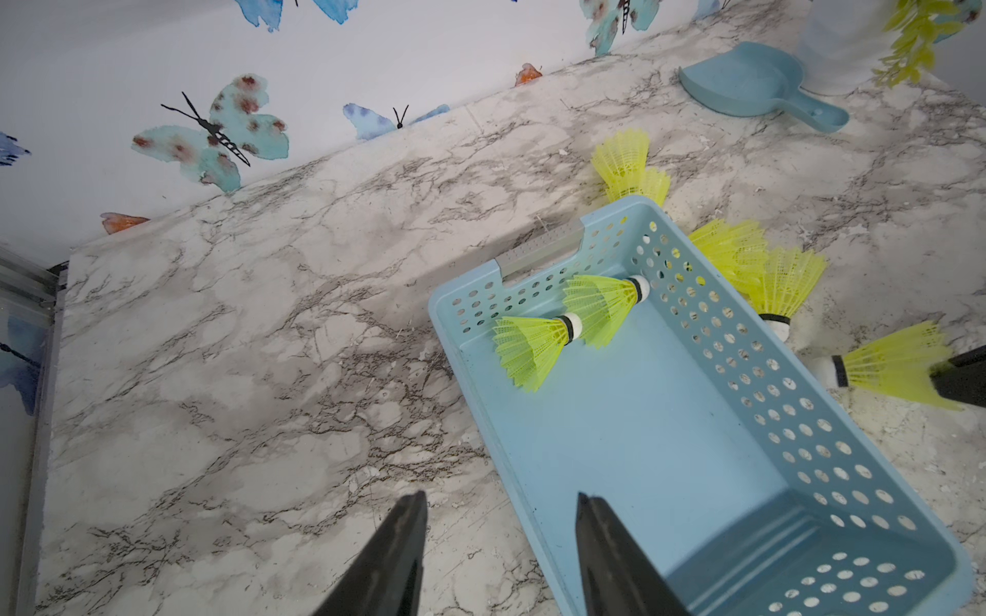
To center on the neon yellow shuttlecock located at (601, 298), the arm must translate right.
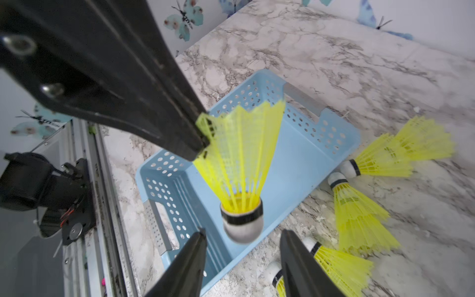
To center on the neon yellow shuttlecock located at (383, 159), the arm must translate right.
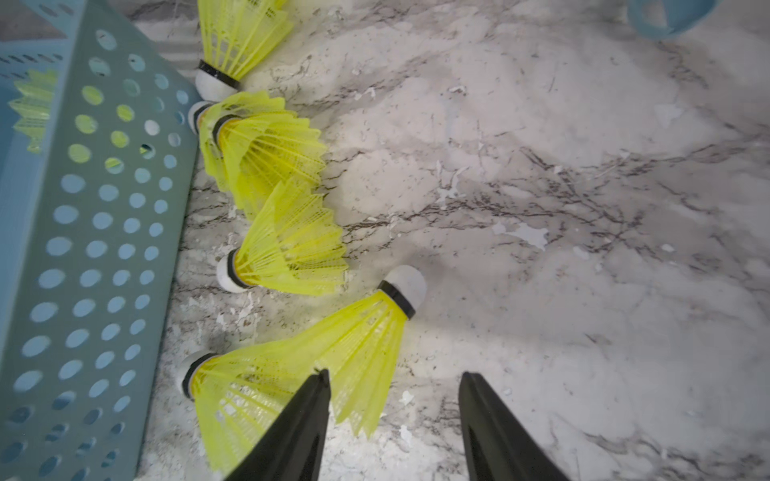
To center on the neon yellow shuttlecock located at (244, 27), the arm must translate left.
